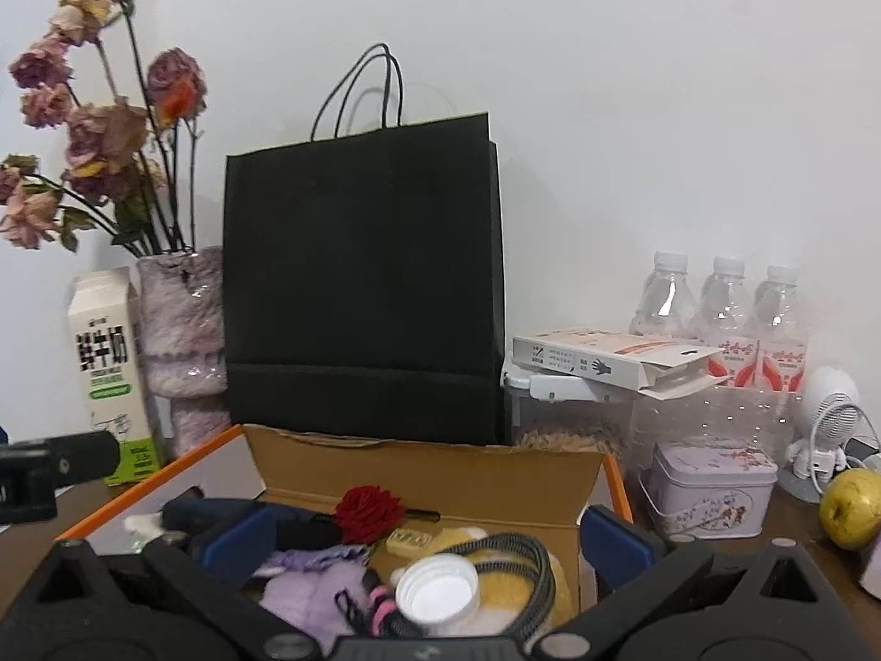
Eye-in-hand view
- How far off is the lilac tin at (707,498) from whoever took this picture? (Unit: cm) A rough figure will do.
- ~32 cm
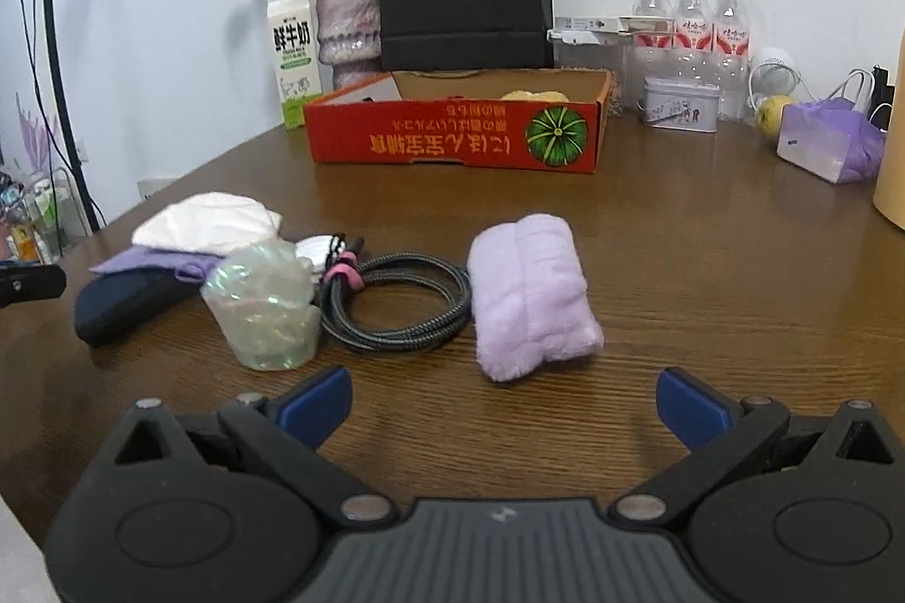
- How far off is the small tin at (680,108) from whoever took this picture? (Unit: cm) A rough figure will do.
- ~58 cm
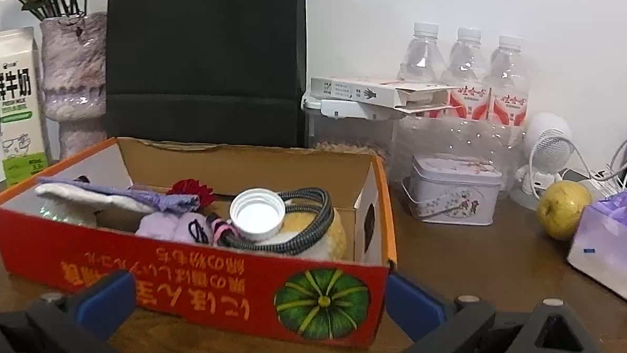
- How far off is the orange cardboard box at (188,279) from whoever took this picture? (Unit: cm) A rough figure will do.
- ~24 cm
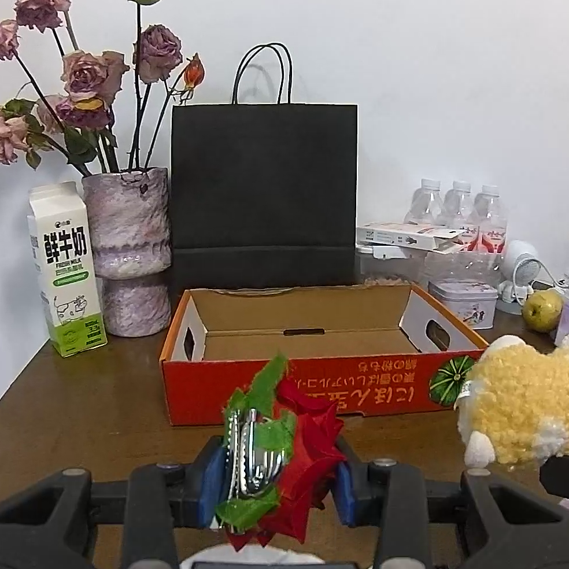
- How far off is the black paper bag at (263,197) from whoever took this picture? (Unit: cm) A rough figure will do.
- ~56 cm
